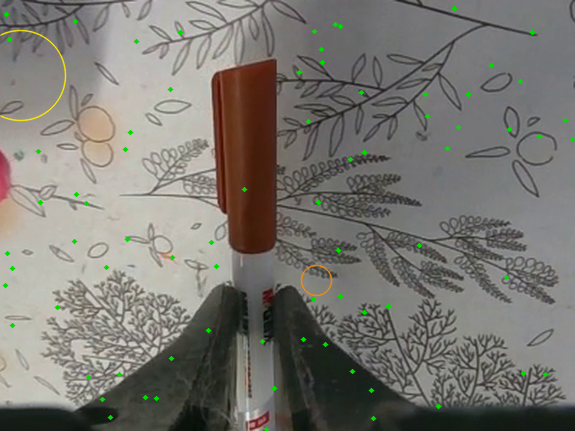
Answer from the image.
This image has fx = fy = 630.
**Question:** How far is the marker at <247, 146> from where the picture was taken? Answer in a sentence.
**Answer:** The picture puts the marker at <247, 146> at a depth of 12.8 centimeters.

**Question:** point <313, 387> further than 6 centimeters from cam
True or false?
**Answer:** true

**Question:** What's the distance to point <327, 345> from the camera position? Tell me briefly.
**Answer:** The distance from the camera to point <327, 345> is 10.5 centimeters.

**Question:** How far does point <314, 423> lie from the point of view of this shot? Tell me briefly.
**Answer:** Along the camera's viewing axis, point <314, 423> is 6.9 centimeters out.

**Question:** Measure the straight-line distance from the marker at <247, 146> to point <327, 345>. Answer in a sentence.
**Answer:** The estimated distance from point <327, 345> to the marker at <247, 146> is 4.5 centimeters.

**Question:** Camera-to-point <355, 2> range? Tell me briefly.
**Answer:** The depth of point <355, 2> is 13.5 centimeters.

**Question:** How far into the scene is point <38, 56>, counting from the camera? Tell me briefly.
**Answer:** In camera coordinates, point <38, 56> has a depth of 15.3 centimeters.

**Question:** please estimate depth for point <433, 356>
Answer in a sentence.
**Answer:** From the viewpoint of this photo, point <433, 356> is 17.0 centimeters away.

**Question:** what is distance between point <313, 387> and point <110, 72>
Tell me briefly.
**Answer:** Between point <313, 387> and point <110, 72>, the distance is 9.9 centimeters.

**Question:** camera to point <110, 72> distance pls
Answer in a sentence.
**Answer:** From where the picture was taken, point <110, 72> is about 15.1 centimeters away.

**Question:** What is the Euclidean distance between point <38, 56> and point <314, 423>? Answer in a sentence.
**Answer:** The real-world distance between point <38, 56> and point <314, 423> is approximately 12.3 centimeters.

